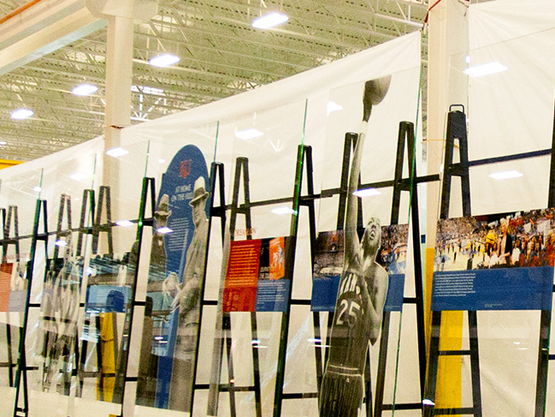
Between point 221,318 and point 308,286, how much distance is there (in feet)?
2.89

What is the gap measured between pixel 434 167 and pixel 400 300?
0.89m

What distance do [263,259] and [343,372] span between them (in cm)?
122

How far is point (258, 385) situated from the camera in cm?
798

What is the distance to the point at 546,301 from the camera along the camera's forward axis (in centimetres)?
565

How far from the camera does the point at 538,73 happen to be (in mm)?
6725

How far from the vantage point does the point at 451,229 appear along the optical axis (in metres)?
6.22

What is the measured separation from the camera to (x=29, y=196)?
478 inches

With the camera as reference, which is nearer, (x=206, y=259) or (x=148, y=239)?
(x=206, y=259)

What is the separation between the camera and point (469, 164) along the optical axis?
6.28m

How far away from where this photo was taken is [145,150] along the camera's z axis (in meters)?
9.83

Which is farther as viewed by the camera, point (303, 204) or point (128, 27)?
point (128, 27)

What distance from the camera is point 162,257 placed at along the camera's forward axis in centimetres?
911

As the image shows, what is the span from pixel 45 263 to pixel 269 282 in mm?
4031

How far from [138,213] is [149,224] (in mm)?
143

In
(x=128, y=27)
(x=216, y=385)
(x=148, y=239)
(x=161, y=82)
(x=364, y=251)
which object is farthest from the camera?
(x=161, y=82)

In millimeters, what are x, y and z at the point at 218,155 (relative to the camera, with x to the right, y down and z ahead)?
(-400, -378, 8692)

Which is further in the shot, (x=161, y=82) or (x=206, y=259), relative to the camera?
(x=161, y=82)

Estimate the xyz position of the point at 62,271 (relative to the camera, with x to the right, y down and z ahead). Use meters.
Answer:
(-1.83, 0.53, 10.84)

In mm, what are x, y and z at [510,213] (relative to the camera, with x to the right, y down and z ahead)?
(1155, 25, 5936)

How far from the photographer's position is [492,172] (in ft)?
20.7

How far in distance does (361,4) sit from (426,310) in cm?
1454

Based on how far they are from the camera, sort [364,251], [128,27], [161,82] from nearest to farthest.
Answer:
[364,251] < [128,27] < [161,82]
